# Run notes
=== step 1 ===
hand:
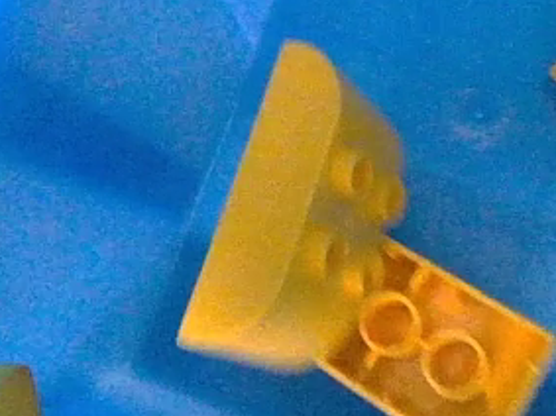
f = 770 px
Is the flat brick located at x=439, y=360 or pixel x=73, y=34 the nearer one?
pixel x=73, y=34
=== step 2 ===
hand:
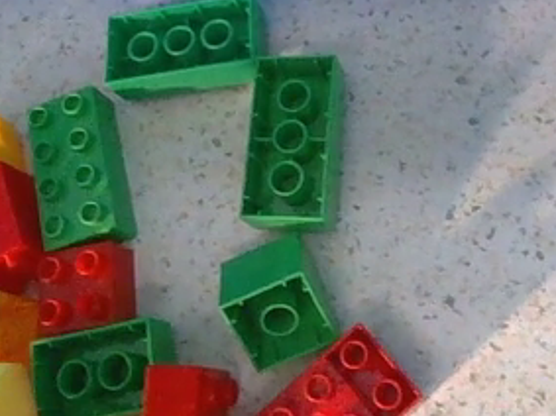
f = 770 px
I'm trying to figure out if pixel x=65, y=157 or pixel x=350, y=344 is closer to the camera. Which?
pixel x=350, y=344
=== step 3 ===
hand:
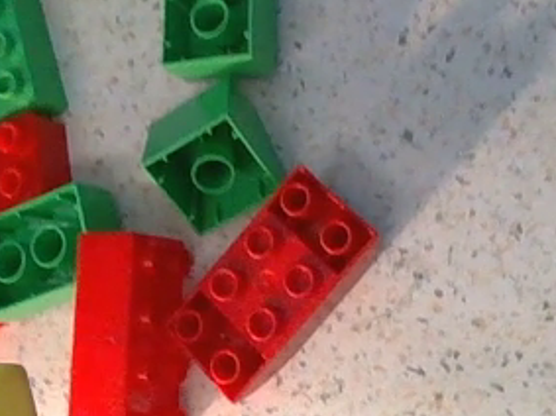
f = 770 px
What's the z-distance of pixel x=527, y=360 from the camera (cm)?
21.4
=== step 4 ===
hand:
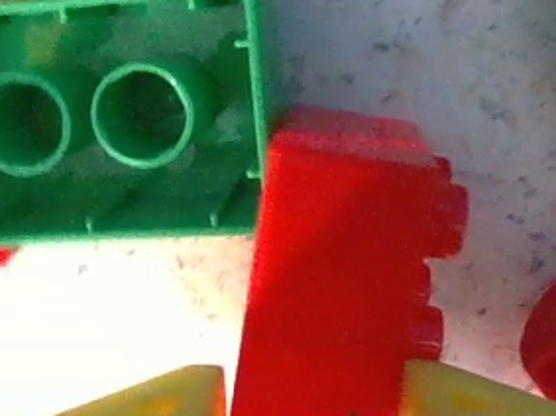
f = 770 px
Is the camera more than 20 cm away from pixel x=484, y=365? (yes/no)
no
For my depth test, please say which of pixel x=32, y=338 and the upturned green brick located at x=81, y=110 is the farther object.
pixel x=32, y=338
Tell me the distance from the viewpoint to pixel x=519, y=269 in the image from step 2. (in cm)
27.0
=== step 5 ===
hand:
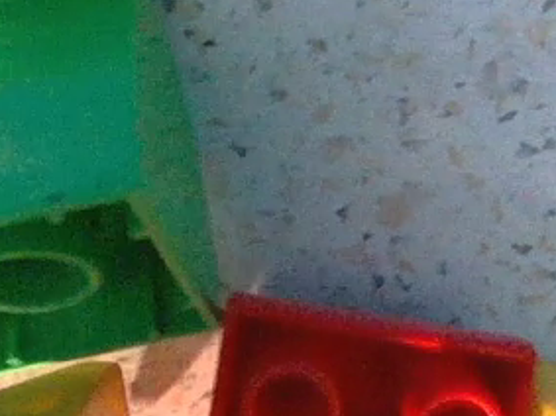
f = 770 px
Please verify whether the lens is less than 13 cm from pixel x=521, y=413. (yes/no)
yes
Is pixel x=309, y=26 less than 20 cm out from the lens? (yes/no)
yes
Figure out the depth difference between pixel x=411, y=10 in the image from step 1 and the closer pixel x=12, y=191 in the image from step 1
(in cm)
7.2
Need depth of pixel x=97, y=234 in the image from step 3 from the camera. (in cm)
23.1
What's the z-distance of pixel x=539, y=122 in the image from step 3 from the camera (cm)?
22.0
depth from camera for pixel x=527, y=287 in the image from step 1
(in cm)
18.6
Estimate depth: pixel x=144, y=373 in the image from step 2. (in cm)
28.1
